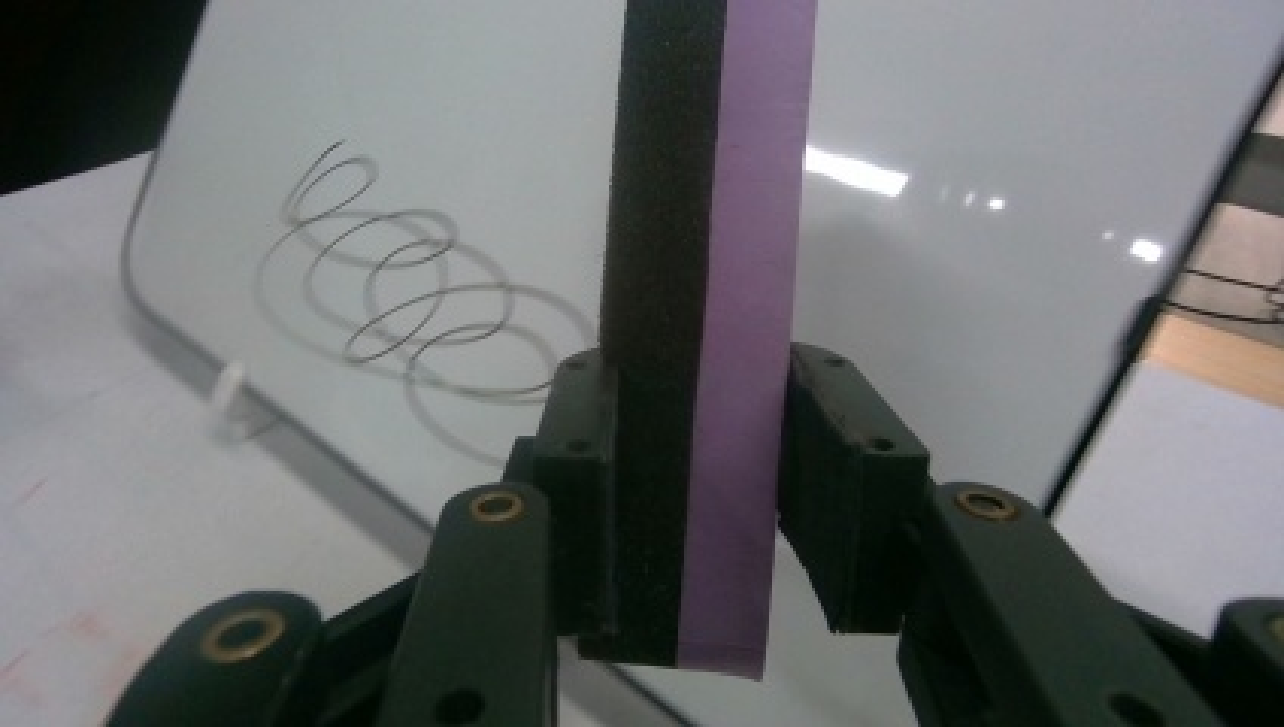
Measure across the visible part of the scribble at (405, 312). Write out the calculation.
True size ≈ 6.3 cm
Endpoints: (363, 371), (459, 238)
Apparent size = √((459 - 363)² + (371 - 238)²) = 164 px
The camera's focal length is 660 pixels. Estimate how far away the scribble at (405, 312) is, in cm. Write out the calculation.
Distance from the camera = focal length × true size / apparent size = 660 × 6.3 / 164 = 25.4 cm
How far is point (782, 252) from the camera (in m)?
0.095
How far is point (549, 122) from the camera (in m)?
0.220
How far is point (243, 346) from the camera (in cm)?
27.9
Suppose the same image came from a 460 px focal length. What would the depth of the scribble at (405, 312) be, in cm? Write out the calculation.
Distance from the camera = focal length × true size / apparent size = 460 × 6.3 / 164 = 17.7 cm
